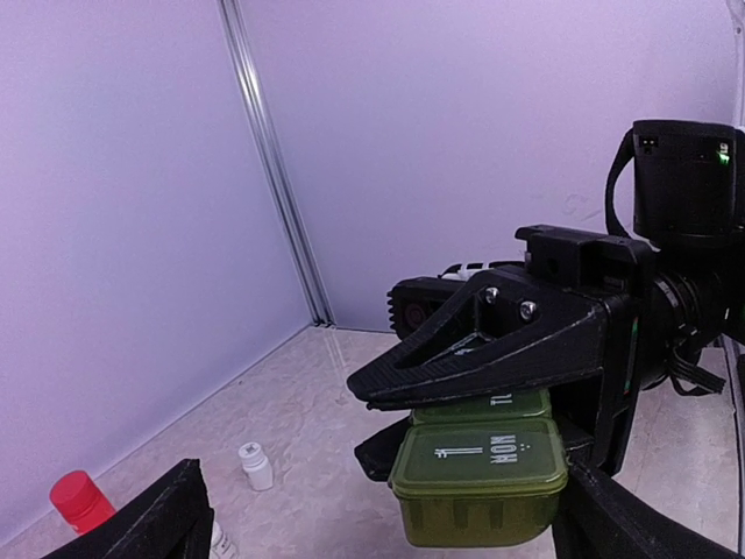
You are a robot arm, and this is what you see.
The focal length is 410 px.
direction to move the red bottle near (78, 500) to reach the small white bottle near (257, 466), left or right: right
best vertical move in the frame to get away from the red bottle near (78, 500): up
